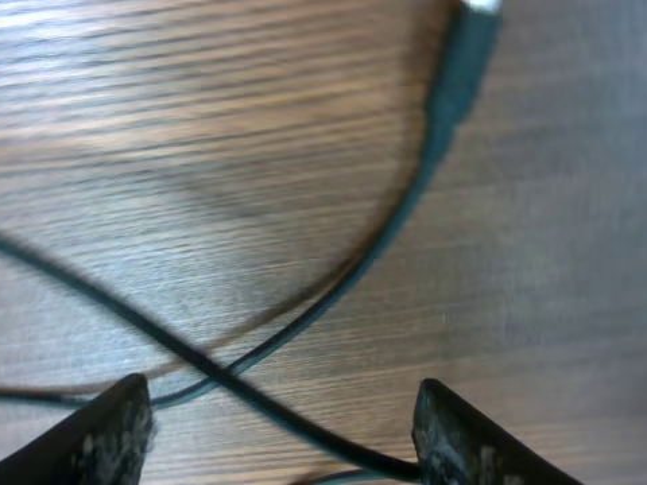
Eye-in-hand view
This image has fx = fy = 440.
The estimated depth of point [189, 244] from the camera is 12cm.
Judging by eye, point [585, 384] is 17cm from the camera.
The distance from the camera to point [113, 116] is 10cm.
A straight line from point [113, 116] to point [585, 384] would be 18cm long.
From the lens, point [42, 325] is about 13cm away.
In this image, the depth of point [221, 287] is roughly 13cm.
Along the camera's viewing axis, point [511, 399] is 17cm out.
